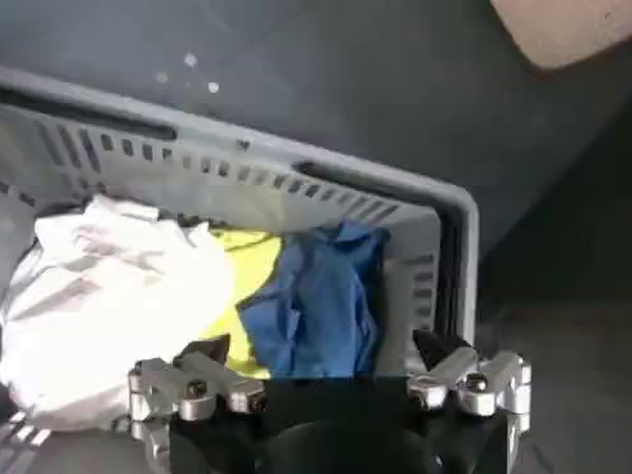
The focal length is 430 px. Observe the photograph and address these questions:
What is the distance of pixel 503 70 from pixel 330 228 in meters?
0.521

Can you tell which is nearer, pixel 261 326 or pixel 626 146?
pixel 261 326

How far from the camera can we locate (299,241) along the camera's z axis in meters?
0.476

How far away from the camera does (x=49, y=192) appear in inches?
15.98

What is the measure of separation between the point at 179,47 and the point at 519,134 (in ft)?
1.869

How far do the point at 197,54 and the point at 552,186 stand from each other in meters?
0.616

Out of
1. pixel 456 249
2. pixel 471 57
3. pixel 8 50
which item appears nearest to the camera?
pixel 456 249

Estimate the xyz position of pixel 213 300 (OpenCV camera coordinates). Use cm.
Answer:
(-10.7, 6.6, 43.9)

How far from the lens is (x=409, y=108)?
2.216 ft

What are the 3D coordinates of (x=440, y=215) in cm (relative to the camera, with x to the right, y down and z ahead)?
(11.6, -2.0, 39.8)

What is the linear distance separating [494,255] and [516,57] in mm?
379

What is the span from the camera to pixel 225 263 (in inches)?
17.96

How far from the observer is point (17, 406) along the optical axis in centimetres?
37.6

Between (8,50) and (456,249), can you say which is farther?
(8,50)

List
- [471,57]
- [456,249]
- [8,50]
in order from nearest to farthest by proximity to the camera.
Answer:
1. [456,249]
2. [8,50]
3. [471,57]

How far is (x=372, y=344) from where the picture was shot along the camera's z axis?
441 mm

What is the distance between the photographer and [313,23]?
2.091 ft

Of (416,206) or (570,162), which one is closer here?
(416,206)

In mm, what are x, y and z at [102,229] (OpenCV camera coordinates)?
(-206, -7, 404)

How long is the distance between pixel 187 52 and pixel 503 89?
0.534 metres

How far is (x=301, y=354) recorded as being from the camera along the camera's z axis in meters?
0.444

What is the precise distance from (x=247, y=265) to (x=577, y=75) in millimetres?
751

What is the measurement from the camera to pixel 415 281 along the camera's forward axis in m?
0.415
